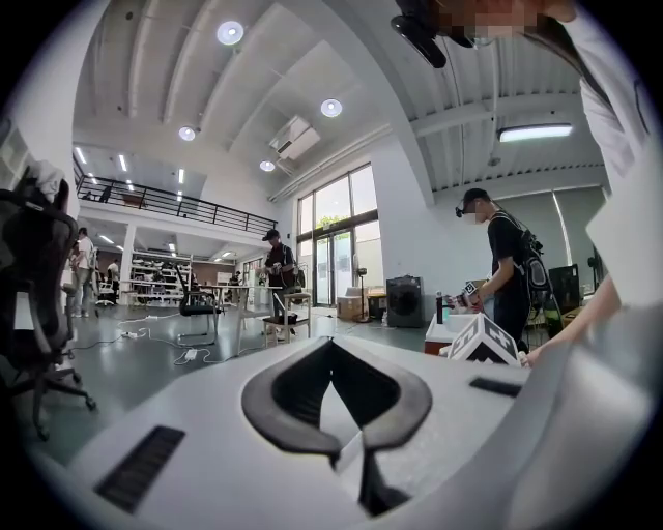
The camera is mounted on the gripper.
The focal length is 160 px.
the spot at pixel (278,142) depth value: 167.5 in
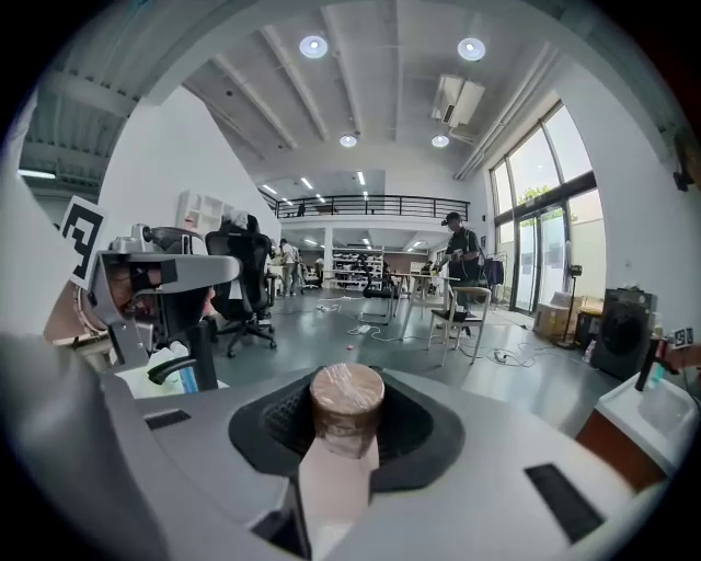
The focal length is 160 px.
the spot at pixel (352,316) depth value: 109.6 in
